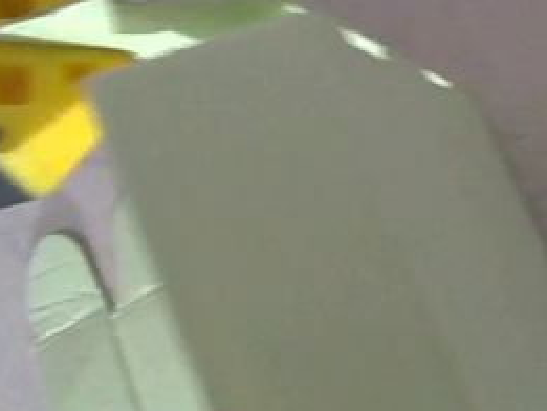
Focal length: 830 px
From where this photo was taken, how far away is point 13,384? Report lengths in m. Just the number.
0.314
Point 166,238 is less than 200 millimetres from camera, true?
Yes.
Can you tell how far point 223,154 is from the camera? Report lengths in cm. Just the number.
13.4
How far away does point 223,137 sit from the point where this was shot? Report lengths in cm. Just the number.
13.5
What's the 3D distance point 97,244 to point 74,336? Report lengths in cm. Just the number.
3.4
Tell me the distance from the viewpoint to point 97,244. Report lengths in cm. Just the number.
29.2
